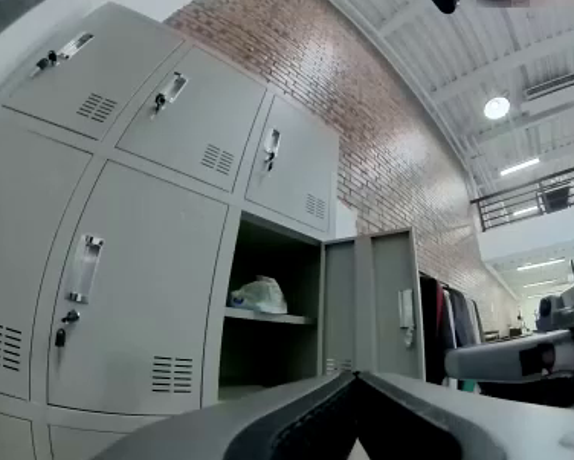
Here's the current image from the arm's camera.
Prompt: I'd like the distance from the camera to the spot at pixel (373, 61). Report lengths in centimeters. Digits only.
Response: 284.5

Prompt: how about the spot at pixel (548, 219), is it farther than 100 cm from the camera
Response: yep

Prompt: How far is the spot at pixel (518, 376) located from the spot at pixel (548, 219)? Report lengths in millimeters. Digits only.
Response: 5098

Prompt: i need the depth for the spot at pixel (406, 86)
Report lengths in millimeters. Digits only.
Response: 3573

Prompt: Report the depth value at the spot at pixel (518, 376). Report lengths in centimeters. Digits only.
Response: 8.5

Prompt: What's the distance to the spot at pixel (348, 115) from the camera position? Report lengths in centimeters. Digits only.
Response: 187.1

